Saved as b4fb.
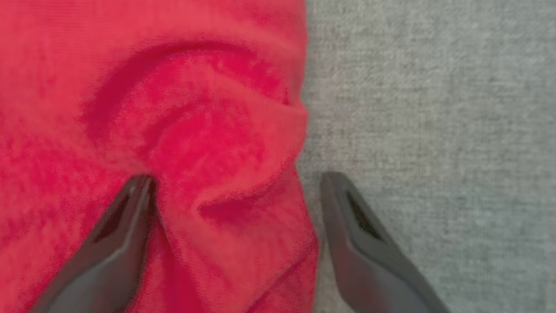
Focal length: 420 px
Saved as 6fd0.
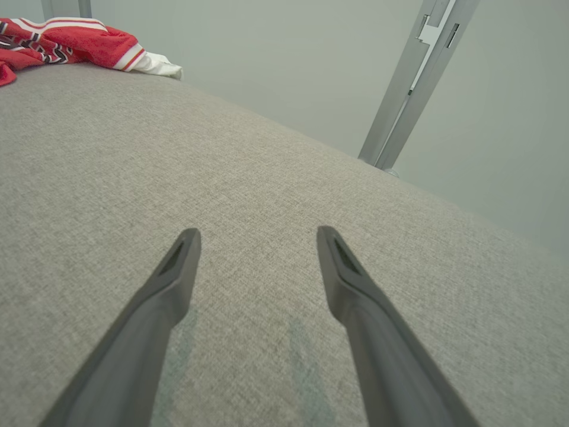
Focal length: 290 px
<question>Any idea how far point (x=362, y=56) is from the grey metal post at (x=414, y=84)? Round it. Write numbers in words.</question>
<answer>Ten centimetres</answer>
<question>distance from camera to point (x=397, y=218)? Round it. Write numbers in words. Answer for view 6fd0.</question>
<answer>Twenty-three centimetres</answer>
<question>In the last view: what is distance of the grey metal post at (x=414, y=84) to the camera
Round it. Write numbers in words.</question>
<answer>Fifty-four centimetres</answer>
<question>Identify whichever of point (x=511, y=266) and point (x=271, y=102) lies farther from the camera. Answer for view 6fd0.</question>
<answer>Point (x=271, y=102)</answer>
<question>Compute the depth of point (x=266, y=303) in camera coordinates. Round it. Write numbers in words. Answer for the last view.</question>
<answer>Thirteen centimetres</answer>
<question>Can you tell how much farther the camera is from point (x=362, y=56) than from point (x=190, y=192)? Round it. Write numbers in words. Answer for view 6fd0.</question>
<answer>Thirty-seven centimetres</answer>
